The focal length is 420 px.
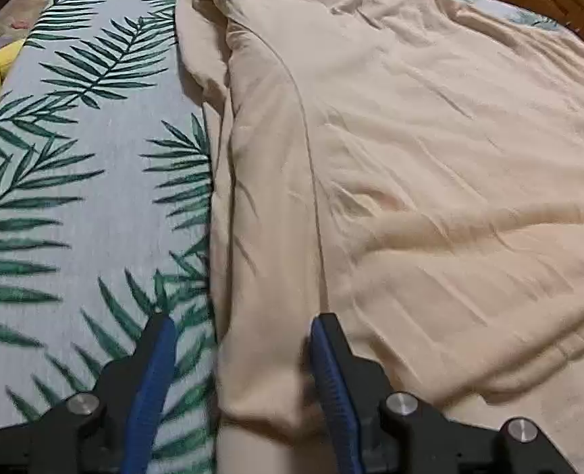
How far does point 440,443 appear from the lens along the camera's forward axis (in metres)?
0.068

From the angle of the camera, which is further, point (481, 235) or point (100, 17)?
point (100, 17)

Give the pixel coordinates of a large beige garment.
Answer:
(453, 175)

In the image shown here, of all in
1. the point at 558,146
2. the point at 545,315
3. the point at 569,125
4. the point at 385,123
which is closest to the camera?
the point at 545,315

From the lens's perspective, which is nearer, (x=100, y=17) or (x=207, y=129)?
(x=207, y=129)

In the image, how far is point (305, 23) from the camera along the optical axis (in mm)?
260

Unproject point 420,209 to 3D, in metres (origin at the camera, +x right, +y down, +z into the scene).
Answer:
(0.054, -0.011, 0.169)

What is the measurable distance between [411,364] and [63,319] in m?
0.114

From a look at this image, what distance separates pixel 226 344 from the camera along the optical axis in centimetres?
12.0

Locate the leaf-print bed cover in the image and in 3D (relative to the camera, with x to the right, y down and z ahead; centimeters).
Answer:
(88, 175), at (-8.6, -2.6, 16.1)

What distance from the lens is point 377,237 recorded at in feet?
0.487

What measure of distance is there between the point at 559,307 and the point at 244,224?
13.2 cm

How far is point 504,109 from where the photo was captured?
25.5 cm

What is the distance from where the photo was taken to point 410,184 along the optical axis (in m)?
0.181

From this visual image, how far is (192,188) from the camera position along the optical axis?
16.6 centimetres

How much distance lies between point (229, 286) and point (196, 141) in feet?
0.261

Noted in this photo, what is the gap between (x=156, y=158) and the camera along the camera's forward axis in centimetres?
17.3

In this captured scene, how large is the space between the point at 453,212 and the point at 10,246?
0.182m

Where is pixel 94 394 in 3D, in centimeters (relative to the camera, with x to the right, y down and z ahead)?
(-4.1, 3.4, 7.7)
